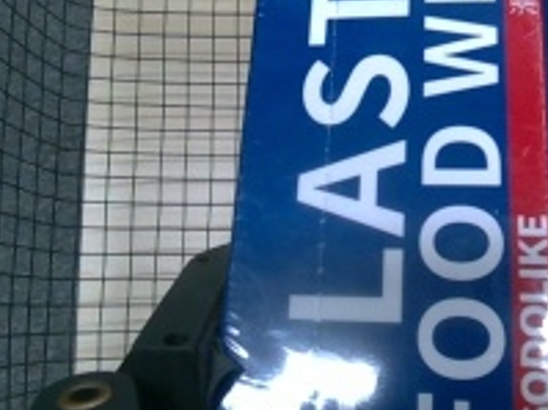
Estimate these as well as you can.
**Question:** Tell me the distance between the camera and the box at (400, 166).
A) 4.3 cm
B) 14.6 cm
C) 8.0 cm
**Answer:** C

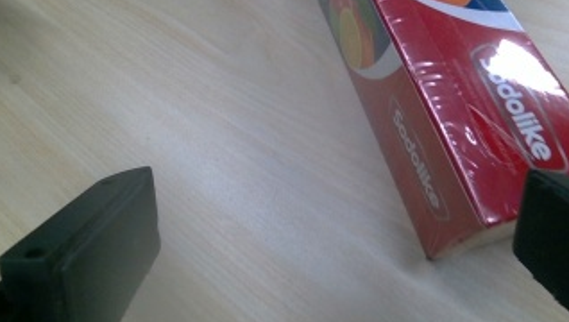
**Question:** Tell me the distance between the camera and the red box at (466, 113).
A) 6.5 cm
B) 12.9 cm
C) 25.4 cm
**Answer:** B

